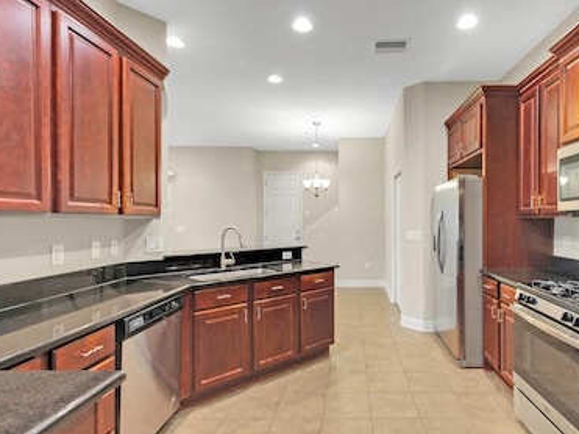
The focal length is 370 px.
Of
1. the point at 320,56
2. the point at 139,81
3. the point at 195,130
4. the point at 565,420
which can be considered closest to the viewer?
the point at 565,420

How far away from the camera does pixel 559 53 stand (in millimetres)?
2292

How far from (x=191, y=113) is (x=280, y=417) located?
4.94 metres

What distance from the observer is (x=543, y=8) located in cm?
270

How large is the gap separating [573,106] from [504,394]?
2.17 metres

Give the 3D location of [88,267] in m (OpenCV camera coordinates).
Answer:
(-1.31, 0.36, 2.80)

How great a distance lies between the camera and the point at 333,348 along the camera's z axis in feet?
12.9

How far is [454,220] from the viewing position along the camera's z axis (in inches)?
128

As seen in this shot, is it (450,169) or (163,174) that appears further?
(450,169)

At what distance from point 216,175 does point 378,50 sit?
5.65m

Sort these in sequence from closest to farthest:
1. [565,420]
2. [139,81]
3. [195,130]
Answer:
[565,420] < [139,81] < [195,130]

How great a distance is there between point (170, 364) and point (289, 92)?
3.68 metres

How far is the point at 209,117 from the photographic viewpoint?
6436 mm

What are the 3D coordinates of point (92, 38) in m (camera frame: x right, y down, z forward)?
(-1.08, -1.02, 2.43)

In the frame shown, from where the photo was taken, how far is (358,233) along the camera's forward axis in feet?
24.5

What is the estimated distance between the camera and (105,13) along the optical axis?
304cm

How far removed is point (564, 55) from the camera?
7.38 ft

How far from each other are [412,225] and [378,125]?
2534mm

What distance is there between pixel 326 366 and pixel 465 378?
1262 millimetres

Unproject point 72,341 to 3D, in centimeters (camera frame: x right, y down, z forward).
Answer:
(-89, 54, 176)

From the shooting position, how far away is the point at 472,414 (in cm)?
238

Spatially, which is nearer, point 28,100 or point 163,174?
point 28,100
